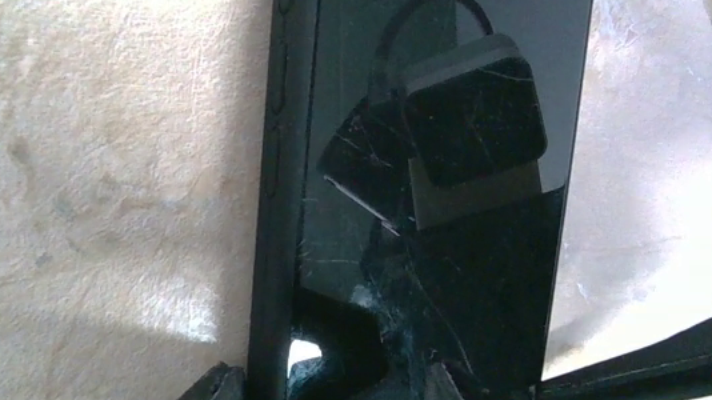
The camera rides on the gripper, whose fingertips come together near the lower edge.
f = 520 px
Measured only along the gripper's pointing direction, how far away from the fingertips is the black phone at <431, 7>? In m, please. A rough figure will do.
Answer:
0.04 m
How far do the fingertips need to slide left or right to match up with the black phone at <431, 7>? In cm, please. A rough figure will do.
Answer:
Right: 2 cm
